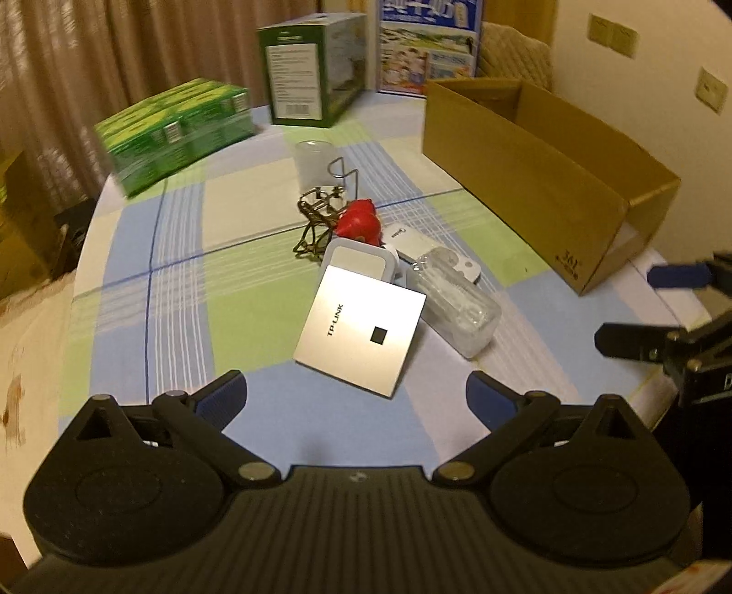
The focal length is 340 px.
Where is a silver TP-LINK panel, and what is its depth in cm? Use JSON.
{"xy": [362, 336], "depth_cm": 27.5}
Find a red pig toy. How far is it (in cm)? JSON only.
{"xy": [359, 222], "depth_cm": 35.1}
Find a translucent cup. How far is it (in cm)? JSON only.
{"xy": [314, 165], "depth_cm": 40.6}
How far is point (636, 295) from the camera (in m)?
0.327
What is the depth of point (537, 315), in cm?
31.7
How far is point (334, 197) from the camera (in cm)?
40.9
